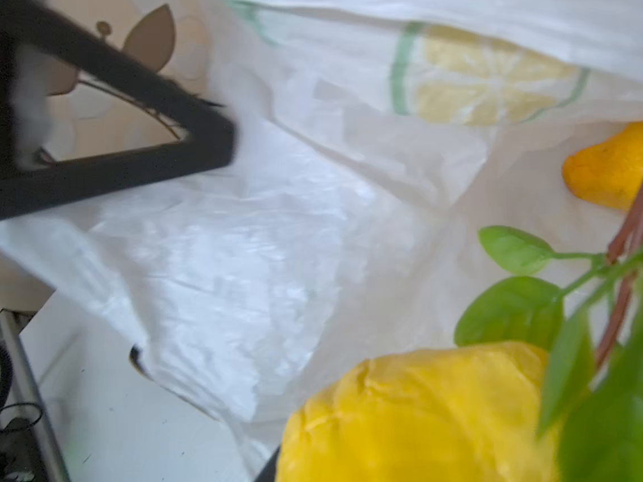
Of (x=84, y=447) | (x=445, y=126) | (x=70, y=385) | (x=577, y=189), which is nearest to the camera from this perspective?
(x=445, y=126)

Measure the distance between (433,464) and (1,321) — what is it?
0.735 m

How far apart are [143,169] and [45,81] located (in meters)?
0.035

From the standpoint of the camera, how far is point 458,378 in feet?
0.223

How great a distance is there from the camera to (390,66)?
107 mm

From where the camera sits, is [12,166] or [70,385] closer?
[12,166]

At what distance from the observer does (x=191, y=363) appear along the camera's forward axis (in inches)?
6.08

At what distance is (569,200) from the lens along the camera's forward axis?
0.242 meters

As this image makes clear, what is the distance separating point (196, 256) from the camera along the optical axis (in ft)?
0.491

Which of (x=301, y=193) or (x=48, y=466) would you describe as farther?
(x=48, y=466)

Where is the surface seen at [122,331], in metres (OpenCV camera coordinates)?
(-0.069, 0.030, 0.158)

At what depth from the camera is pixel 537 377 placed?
67mm

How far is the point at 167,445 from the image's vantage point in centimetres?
37.0

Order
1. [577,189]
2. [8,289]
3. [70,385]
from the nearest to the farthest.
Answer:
[577,189]
[70,385]
[8,289]

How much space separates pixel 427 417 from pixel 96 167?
12.4 centimetres

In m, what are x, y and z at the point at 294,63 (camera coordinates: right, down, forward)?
(-0.008, -0.055, 0.129)

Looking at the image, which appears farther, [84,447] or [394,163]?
[84,447]

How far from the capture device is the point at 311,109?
0.434 feet

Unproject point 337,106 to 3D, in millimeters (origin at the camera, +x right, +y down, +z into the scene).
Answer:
(7, -43, 129)

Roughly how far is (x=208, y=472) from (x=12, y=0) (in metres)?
0.315

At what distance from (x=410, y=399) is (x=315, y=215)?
0.265 ft

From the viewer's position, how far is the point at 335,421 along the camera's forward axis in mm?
68

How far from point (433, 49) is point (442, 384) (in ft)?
0.257
